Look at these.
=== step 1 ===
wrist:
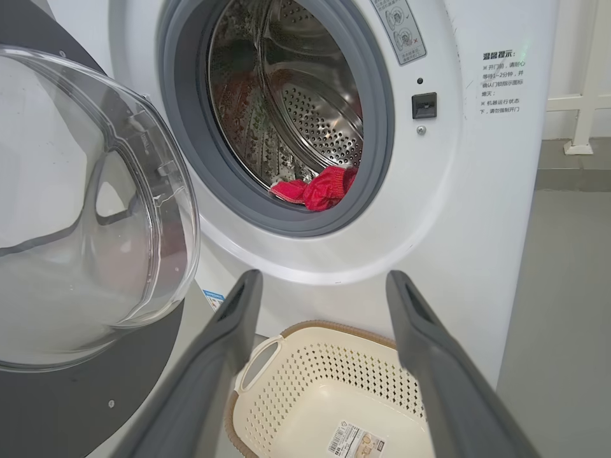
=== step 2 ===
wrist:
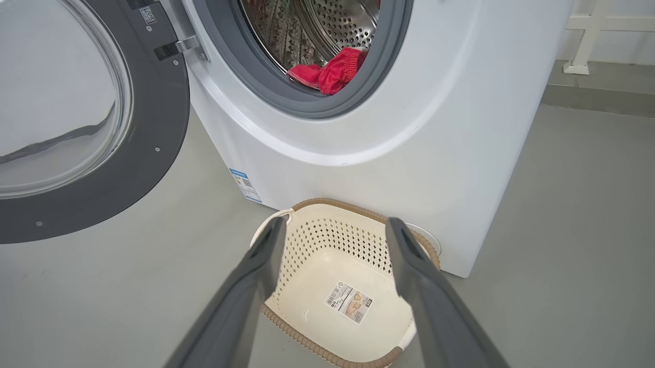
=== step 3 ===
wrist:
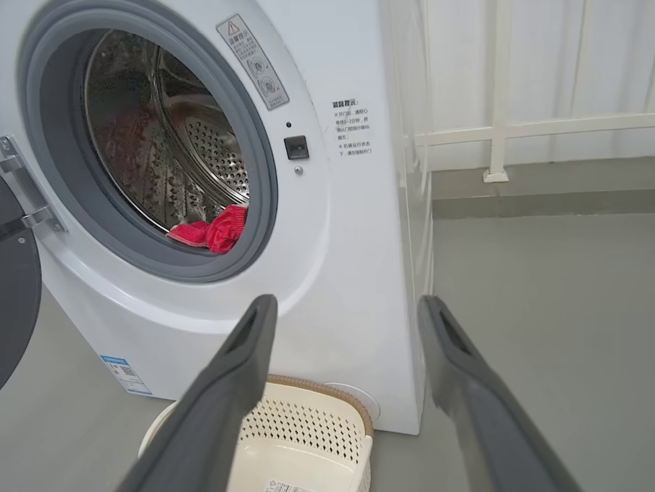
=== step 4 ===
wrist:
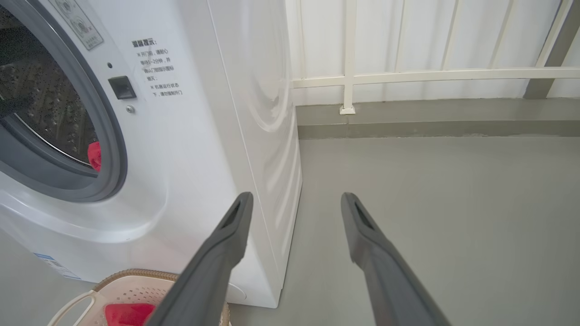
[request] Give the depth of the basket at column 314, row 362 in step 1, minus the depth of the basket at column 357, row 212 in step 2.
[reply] 96 millimetres
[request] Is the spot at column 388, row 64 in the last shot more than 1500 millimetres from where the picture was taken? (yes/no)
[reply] no
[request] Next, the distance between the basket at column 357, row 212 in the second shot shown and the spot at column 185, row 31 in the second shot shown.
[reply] 439 millimetres
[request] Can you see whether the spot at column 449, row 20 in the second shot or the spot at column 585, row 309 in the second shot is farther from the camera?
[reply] the spot at column 585, row 309 in the second shot
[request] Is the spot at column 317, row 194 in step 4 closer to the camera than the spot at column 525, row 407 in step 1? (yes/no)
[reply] no
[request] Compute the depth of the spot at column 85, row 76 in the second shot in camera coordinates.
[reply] 349 millimetres
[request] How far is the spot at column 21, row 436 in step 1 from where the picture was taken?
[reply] 233 millimetres
